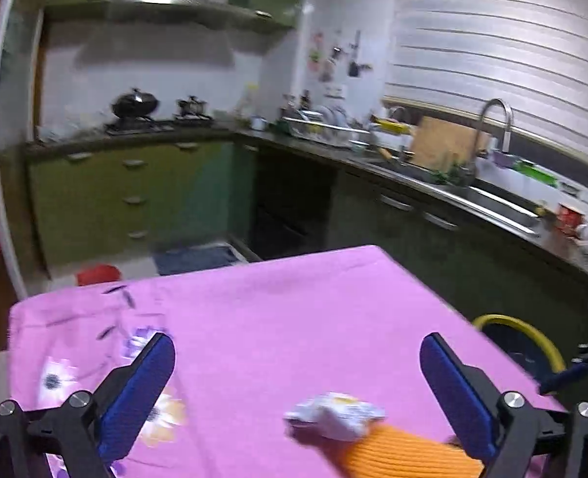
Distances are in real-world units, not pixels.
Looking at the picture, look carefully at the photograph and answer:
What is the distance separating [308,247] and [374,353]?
1.083 metres

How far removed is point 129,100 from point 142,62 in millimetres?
459

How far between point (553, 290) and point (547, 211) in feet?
1.768

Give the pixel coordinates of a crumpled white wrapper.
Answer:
[333, 415]

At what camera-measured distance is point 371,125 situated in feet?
5.202

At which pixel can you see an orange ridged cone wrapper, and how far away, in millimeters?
(411, 476), 147 millimeters

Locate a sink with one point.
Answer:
[494,197]

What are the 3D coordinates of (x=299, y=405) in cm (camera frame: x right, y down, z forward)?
(0.5, 15.1, 24.4)

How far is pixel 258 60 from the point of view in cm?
217.0

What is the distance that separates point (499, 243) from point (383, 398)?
2.259 ft

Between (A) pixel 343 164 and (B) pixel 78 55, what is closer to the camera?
(A) pixel 343 164

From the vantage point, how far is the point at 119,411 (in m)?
0.063

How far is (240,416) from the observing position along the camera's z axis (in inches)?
9.52

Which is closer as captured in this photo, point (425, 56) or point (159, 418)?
point (159, 418)

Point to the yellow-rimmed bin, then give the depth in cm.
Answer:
(514, 324), 50.2 cm

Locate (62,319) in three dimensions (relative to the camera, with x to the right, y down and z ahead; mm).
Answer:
(-290, 96, 283)

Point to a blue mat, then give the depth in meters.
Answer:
(197,258), 1.848 meters

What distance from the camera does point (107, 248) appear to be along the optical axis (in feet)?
5.034

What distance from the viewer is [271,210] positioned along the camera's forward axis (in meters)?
1.617

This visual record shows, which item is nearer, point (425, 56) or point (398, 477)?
point (398, 477)

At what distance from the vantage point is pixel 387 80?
1.562 metres

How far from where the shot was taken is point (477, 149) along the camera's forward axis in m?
1.189
